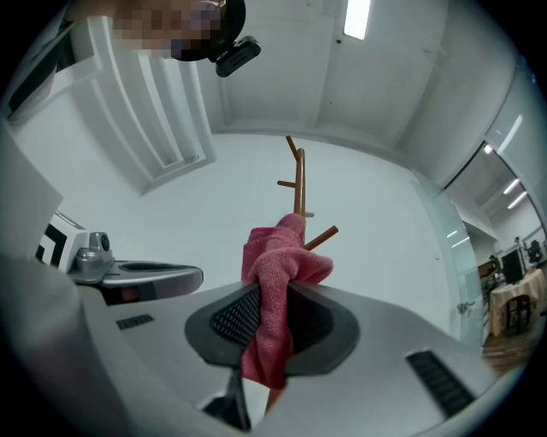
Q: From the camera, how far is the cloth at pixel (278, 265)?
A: That's 3.9 inches.
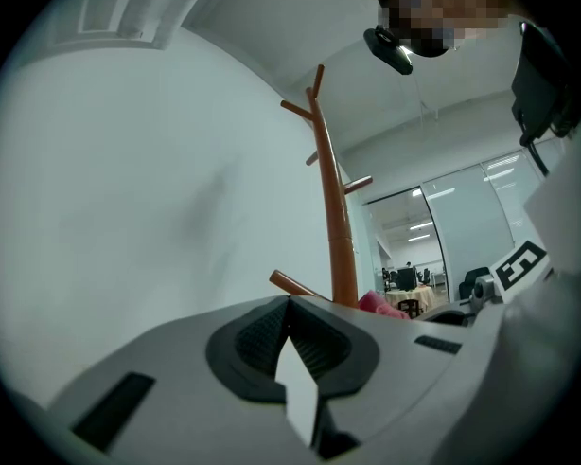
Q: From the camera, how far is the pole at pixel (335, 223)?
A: That's 6.9 inches.
